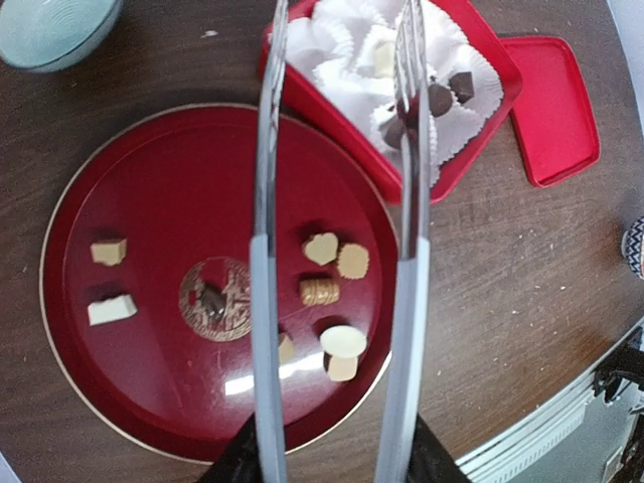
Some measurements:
Input: Given the gripper's current pointing direction, how far ahead of the fingertips is the round red plate near [166, 377] (m)? Leave out the unit.
Output: 0.124
Input: Given the gripper's current pointing direction, how far ahead of the fingertips is the pale blue bowl near [86, 20] (m)? Leave out the unit.
Output: 0.149
Input: Given the gripper's current pointing direction, how far ahead of the fingertips is the red box near [300, 96] (m)? Leave out the unit.
Output: 0.192
Input: Need to know: does aligning with the red box near [300, 96] require a leftward move of the jaws?
Output: yes
